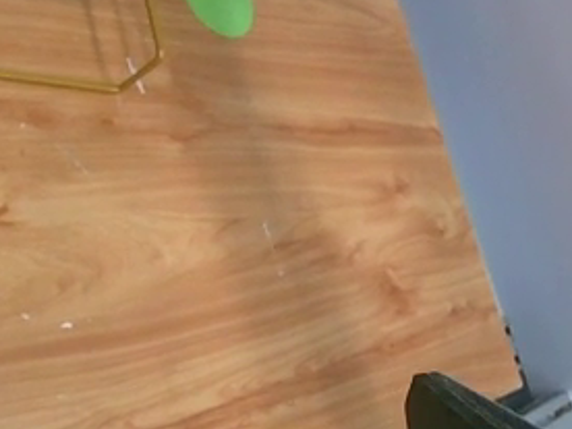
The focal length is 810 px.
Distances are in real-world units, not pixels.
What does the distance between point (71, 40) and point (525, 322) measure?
571 millimetres

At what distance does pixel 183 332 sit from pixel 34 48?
0.196 metres

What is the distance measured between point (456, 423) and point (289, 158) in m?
0.515

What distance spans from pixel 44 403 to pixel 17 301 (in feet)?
0.185

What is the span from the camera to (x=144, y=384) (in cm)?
46.3

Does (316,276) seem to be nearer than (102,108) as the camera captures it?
No

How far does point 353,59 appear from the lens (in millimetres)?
751

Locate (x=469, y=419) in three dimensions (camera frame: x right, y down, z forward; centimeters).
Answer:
(2.7, 3.0, 12.1)

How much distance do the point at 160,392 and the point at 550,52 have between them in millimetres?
557

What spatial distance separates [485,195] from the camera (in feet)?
2.916

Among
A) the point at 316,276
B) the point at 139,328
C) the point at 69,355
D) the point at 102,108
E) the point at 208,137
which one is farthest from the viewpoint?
the point at 316,276

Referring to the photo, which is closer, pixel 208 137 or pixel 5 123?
pixel 5 123

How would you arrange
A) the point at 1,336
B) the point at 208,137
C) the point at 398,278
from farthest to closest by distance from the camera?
the point at 398,278
the point at 208,137
the point at 1,336

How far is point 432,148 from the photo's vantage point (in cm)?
80.4

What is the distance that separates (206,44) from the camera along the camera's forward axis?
607 millimetres

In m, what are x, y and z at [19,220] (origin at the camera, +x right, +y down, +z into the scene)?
(-0.148, 0.003, 0.437)

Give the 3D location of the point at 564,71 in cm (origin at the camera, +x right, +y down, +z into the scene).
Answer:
(26.4, -13.5, 83.1)

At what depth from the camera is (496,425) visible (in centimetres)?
11.5

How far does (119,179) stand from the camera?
0.501m

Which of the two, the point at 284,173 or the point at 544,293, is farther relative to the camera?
the point at 544,293

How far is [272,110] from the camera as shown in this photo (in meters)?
0.640

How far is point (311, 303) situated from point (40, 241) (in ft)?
0.745

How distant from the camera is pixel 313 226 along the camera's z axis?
631 millimetres
